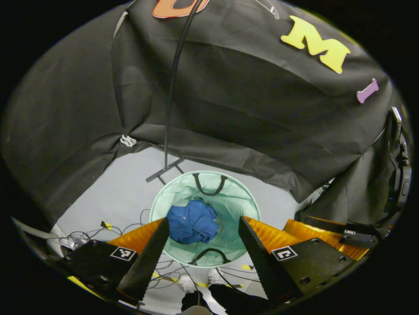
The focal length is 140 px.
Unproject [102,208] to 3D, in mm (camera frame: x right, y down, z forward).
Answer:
(-717, 383, 671)

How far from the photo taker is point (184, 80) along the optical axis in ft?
1.82

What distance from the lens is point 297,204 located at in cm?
88.6

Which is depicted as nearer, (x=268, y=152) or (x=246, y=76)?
(x=246, y=76)

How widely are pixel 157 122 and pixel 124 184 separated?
506 mm

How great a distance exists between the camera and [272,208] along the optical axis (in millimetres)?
851

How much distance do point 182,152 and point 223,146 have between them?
25.9cm

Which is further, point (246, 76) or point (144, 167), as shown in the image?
point (144, 167)

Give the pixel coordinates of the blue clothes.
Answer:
(192, 221)

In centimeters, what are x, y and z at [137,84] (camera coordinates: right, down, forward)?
(-38.8, -45.3, 58.9)

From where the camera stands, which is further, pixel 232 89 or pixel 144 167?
pixel 144 167

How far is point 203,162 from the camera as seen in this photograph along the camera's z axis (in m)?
0.90

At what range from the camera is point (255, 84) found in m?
0.49

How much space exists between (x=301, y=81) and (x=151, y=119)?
0.86 m

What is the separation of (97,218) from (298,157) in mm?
1411

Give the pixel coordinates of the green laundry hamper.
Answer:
(244, 206)

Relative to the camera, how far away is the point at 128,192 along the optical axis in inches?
29.94

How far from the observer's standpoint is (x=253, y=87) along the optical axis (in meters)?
0.51

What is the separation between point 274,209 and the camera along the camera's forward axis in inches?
33.41
